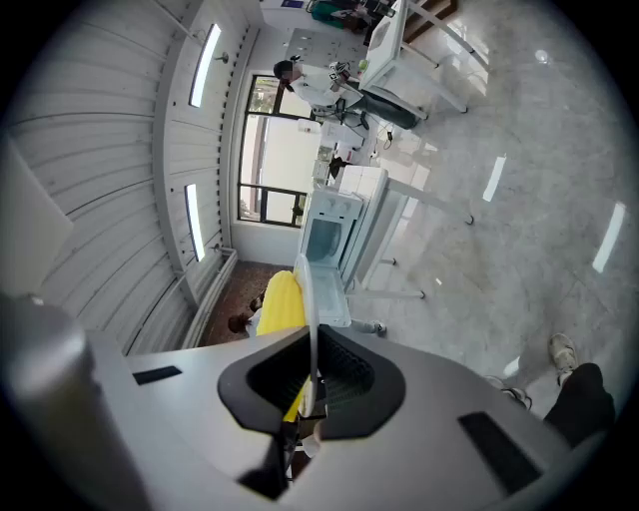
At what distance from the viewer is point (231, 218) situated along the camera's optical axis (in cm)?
359.7

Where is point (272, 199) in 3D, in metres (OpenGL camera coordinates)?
(-1.233, 1.440, -3.728)

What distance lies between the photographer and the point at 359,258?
77.4 cm

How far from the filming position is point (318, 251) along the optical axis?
104.2 centimetres

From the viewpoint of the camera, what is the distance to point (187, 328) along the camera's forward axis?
2206mm

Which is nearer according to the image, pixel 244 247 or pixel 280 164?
pixel 280 164

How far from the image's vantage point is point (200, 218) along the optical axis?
2508 millimetres

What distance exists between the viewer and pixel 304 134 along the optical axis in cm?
295.0

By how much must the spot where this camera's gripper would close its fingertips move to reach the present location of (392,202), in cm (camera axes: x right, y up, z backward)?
(40.1, 33.1, -63.1)

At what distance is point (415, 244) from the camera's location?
4.134ft

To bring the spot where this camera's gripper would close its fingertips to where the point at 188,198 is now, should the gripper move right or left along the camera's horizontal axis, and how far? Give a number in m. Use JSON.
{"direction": "left", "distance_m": 1.724}

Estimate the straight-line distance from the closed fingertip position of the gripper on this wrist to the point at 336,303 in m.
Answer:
0.652

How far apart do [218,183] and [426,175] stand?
3896mm

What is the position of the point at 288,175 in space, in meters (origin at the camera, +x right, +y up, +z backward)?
(-0.768, 1.951, -3.440)

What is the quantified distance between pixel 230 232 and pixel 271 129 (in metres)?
2.765

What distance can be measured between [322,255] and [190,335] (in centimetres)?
256.1

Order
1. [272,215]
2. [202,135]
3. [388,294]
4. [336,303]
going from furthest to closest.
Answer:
1. [272,215]
2. [202,135]
3. [388,294]
4. [336,303]

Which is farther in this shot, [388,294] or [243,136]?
[243,136]

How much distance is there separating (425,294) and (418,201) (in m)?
0.862

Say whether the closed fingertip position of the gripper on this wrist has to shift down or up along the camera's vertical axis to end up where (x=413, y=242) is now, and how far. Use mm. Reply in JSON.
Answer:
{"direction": "up", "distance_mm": 166}

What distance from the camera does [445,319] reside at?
0.855 meters

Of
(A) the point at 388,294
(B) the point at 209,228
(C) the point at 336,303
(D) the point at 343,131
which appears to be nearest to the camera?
(C) the point at 336,303

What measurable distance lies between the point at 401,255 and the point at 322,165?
251.5cm

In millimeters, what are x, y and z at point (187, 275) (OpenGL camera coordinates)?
(-2162, -361, -1998)

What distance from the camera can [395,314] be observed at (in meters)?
1.373

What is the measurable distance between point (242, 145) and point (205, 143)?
111.2 centimetres

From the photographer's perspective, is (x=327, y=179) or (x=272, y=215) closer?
(x=327, y=179)
